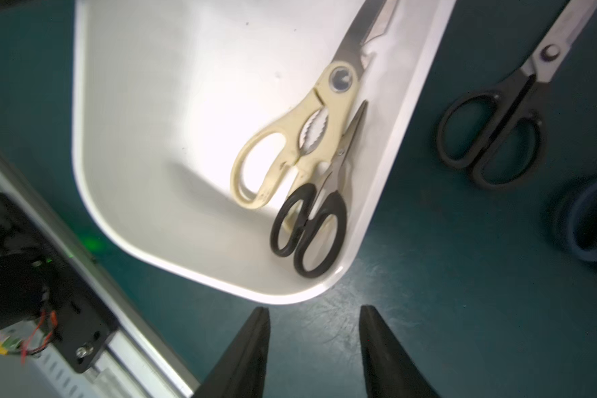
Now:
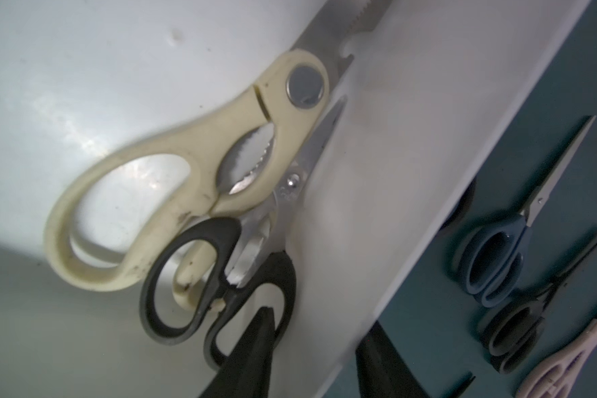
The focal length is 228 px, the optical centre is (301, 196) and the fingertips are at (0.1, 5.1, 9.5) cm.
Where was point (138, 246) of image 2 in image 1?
[263, 183]
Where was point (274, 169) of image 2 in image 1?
[329, 134]
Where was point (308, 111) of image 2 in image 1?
[345, 94]
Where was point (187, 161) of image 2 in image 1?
[283, 135]
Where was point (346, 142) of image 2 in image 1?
[380, 111]
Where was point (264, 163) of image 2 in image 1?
[323, 132]
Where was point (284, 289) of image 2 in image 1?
[338, 217]
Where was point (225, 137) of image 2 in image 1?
[301, 118]
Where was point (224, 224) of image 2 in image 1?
[307, 187]
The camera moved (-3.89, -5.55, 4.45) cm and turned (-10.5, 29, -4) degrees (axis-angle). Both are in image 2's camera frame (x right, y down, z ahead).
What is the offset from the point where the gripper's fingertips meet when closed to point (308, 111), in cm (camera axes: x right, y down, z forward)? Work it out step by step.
In image 1: (345, 94)
Lens distortion: small, but non-square pixels can throw off triangulation
Depth by eye ≈ 9.1 cm
Right of the camera ≈ 0.3 cm
Down from the camera ≈ -3.2 cm
Offset = (right, down, depth) - fingertips = (0.3, -3.2, 9.1) - (0.1, 5.1, 9.5) = (0.2, -8.3, -0.4) cm
Between the fingers? no
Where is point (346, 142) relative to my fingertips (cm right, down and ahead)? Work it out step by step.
In image 1: (380, 111)
Lens distortion: small
Without the rotation = (380, 111) rotated by (10.5, -29, 4) degrees = (270, 67)
Shift in x = 270 - 346 = -76 px
Pixels from centre = 270 - 301 = -31 px
Depth = (focal length * move right - pixels from centre * move ahead) / shift = (228 * (-3.89) - (-31) * 4.45) / (-76) = (-886.92 - (-137.95)) / (-76) = -748.97 / (-76) = 9.9 cm
Right of the camera = (x - centre x) * depth / focal length = (346 - 301) * 9.9 / 228 = 2.0 cm
Down from the camera = (y - centre y) * depth / focal length = (142 - 196) * 9.9 / 228 = -2.3 cm
Offset = (right, down, depth) - fingertips = (2.0, -2.3, 9.9) - (0.1, 5.1, 9.5) = (1.9, -7.4, 0.4) cm
Between the fingers? no
